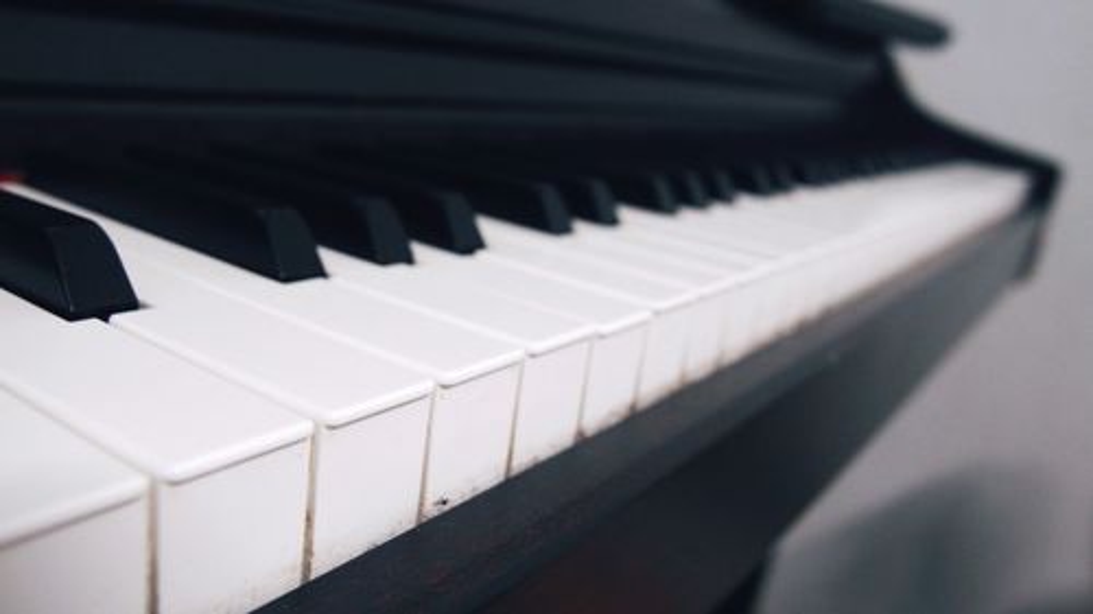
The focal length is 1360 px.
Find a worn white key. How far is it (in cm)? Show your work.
Position in the image: (388, 335)
Endpoints: (7, 186), (510, 431)
Apparent size = √((510 − 7)² + (431 − 186)²) = 559 px
Physical size ≈ 9.4 cm
Depth = focal length × physical size ÷ apparent size = 1360 × 9.4 ÷ 559 = 22.9 cm
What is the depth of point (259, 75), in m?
0.327
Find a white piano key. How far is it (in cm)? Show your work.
Position in the image: (315, 390)
Endpoints: (123, 250), (416, 508)
Apparent size = √((416 − 123)² + (508 − 250)²) = 390 px
Physical size ≈ 6.0 cm
Depth = focal length × physical size ÷ apparent size = 1360 × 6.0 ÷ 390 = 20.9 cm
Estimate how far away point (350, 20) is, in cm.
33.7
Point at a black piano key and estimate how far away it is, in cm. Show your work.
Position in the image: (189, 215)
Endpoints: (36, 162), (318, 256)
Apparent size = √((318 − 36)² + (256 − 162)²) = 297 px
Physical size ≈ 5.8 cm
Depth = focal length × physical size ÷ apparent size = 1360 × 5.8 ÷ 297 = 26.6 cm
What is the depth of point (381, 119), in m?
0.373
